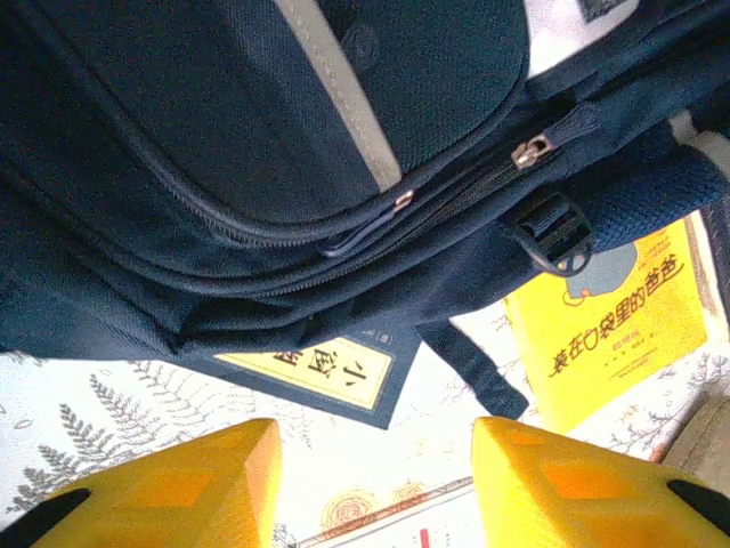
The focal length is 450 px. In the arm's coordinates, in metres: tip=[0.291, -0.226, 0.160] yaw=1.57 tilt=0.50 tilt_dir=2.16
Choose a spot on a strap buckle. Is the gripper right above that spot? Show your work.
Strap buckle: at (556, 232)
Spot straight below the gripper: (289, 334)
Gap right in the image ≈ 0.115 m
Gap up in the image ≈ 0.032 m
Image right, in the arm's axes = (cos(yaw), sin(yaw)) = (cos(1.57), sin(1.57)) = (0.001, 1.000)
Image up, in the arm's axes = (-sin(yaw), cos(yaw)) = (-1.000, 0.001)
Move = gap right * image right + gap up * image up = 0.115 * (0.001, 1.000) + 0.032 * (-1.000, 0.001) = (-0.032, 0.115) m
Target = tip + move = (0.291, -0.226) + (-0.032, 0.115) = (0.259, -0.111) m
Length of the move = sqrt((-0.032)^2 + 0.115^2) = 0.119 m
Lined up (within 0.02 m)? 0.119 >= 0.02, so no
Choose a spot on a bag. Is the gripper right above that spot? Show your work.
Bag: at (228, 137)
Spot straight below the gripper: (289, 334)
Gap right in the image ≈ -0.019 m
Gap up in the image ≈ 0.067 m
Image right, in the arm's axes = (cos(yaw), sin(yaw)) = (cos(1.57), sin(1.57)) = (0.001, 1.000)
Image up, in the arm's axes = (-sin(yaw), cos(yaw)) = (-1.000, 0.001)
Move = gap right * image right + gap up * image up = -0.019 * (0.001, 1.000) + 0.067 * (-1.000, 0.001) = (-0.067, -0.019) m
Target = tip + move = (0.291, -0.226) + (-0.067, -0.019) = (0.224, -0.245) m
Length of the move = sqrt((-0.067)^2 + (-0.019)^2) = 0.070 m
Lined up (within 0.02 m)? 0.070 >= 0.02, so no
